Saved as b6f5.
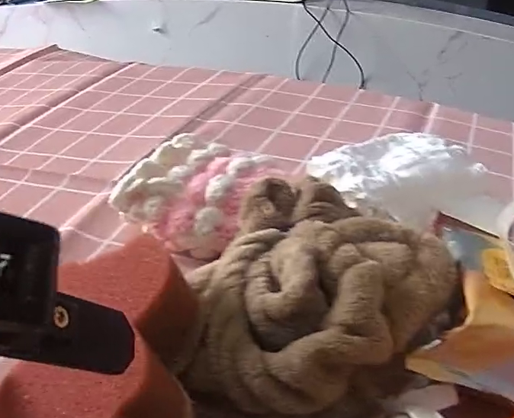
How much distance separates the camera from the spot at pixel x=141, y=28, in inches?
68.7 inches
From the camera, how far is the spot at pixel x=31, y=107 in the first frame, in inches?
21.5 inches
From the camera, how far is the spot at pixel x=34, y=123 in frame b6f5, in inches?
20.1 inches
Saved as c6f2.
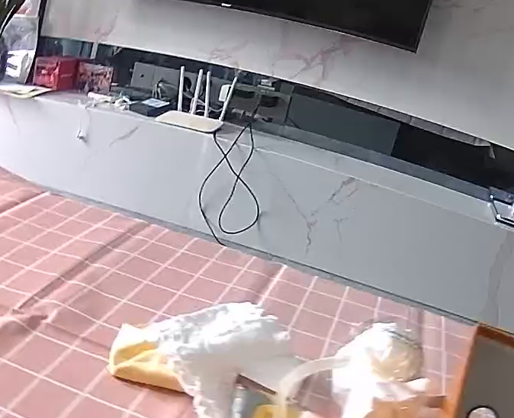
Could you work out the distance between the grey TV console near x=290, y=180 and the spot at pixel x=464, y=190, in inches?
22.0 inches
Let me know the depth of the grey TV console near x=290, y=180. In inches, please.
64.9 inches
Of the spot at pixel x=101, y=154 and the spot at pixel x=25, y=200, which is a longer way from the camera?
the spot at pixel x=101, y=154
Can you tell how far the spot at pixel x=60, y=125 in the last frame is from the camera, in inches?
72.9 inches
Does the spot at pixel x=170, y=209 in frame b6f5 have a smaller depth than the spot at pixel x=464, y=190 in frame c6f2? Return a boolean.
true
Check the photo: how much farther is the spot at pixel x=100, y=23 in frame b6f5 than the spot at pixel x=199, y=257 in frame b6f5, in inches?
58.3 inches
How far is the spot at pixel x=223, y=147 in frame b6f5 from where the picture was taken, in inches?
13.9 inches
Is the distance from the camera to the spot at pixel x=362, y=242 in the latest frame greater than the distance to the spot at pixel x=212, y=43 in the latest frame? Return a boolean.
false
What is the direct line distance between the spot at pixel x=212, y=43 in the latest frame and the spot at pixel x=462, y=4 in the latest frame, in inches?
32.3 inches
